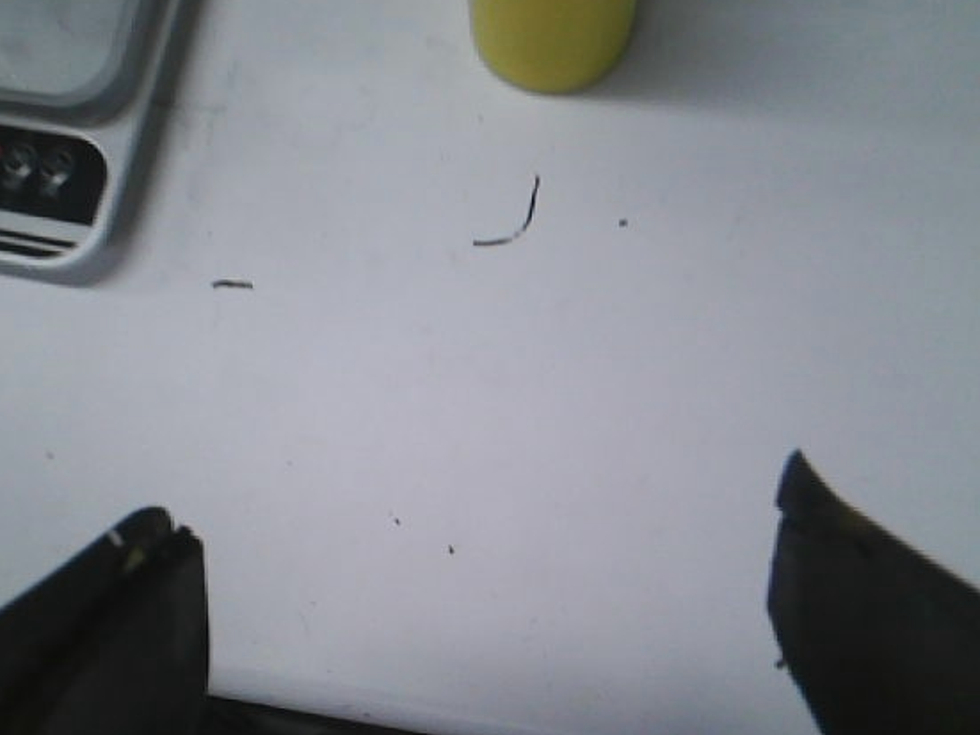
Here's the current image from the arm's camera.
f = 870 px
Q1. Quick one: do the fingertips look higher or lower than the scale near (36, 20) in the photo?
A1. In the photo, the fingertips appear lower than the scale near (36, 20).

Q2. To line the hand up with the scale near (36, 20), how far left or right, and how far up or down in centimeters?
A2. The offset is 16.2 centimetres left and 6.2 centimetres up.

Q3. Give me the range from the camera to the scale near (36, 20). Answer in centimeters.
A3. It's about 32.6 centimetres away.

